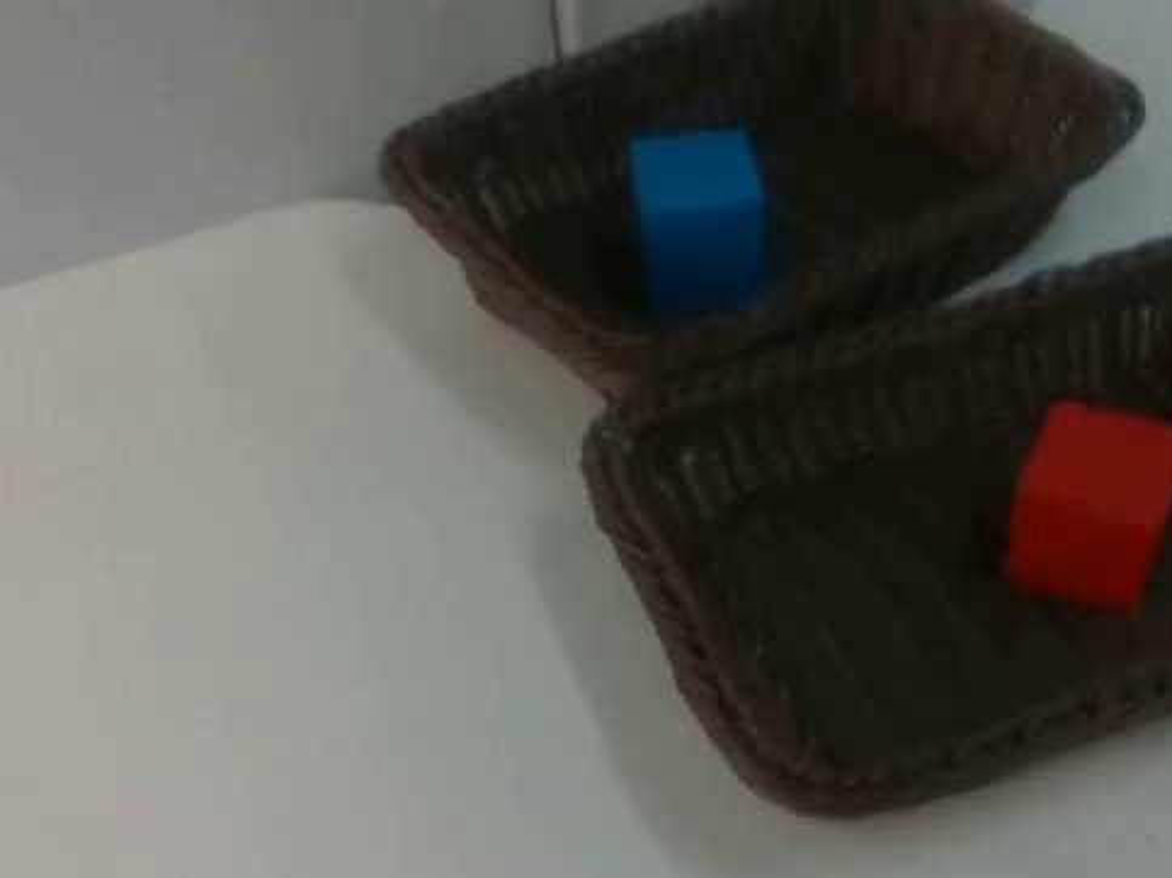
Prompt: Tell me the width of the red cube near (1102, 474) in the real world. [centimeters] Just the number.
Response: 4.9

